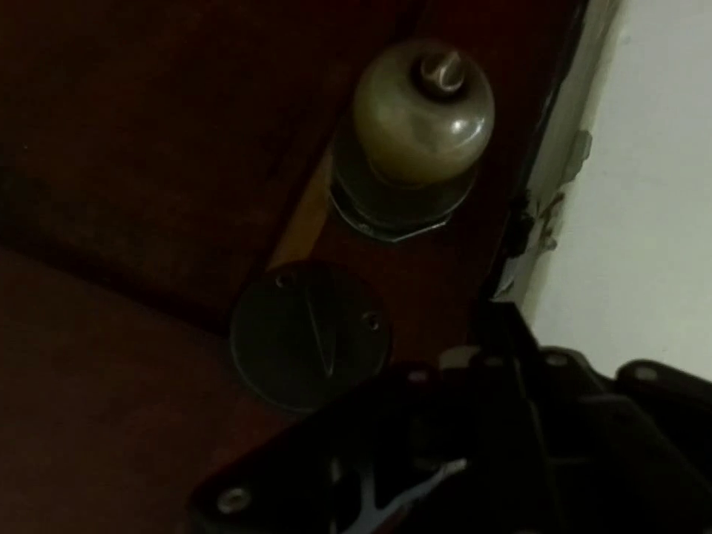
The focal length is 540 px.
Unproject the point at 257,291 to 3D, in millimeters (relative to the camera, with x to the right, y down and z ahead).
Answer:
(-39, 10, 223)

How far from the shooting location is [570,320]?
209 millimetres

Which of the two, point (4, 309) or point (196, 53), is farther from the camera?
point (196, 53)

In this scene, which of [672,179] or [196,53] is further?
[196,53]

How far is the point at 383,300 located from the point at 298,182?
76 mm

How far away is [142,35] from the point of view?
28.6 cm

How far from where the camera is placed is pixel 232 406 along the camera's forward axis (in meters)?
0.214

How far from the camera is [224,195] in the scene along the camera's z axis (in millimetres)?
261

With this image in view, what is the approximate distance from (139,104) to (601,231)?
0.223 m

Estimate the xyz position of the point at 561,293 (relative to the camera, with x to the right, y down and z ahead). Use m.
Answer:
(0.082, 0.011, 0.213)

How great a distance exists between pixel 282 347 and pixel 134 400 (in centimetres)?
5.8

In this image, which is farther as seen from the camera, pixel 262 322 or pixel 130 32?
pixel 130 32

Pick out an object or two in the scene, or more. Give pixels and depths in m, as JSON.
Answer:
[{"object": "round door knob", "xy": [424, 111], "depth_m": 0.184}]

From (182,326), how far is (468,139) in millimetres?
133

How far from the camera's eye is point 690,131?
246mm

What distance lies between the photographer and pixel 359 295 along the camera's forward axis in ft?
0.738

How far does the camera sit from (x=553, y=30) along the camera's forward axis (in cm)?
30.3

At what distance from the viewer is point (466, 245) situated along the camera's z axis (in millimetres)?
252
